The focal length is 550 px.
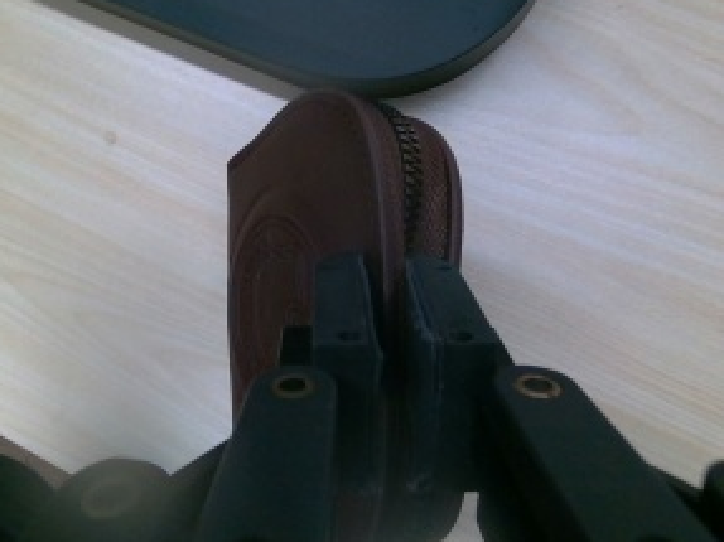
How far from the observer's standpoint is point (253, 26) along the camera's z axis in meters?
0.23

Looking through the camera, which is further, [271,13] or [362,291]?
[271,13]

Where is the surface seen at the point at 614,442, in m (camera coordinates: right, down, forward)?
(0.028, 0.019, 0.062)

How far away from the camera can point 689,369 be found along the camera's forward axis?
8.64 inches

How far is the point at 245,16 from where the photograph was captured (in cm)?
22.7

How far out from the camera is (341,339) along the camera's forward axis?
0.266 feet

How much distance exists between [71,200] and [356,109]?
17.5 cm

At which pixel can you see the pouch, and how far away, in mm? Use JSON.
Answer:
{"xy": [341, 215], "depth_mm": 131}

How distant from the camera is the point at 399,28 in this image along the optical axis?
0.22m

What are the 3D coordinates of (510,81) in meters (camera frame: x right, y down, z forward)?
(0.059, -0.075, 0.220)

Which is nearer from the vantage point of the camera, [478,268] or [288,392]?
[288,392]

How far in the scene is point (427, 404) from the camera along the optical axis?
83 millimetres

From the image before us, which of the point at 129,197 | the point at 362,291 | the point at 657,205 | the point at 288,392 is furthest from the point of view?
the point at 129,197

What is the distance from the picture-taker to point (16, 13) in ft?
0.79

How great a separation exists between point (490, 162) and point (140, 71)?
0.513ft

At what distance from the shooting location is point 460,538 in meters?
0.23

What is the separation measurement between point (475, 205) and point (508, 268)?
0.03m

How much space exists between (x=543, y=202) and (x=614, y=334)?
0.06m
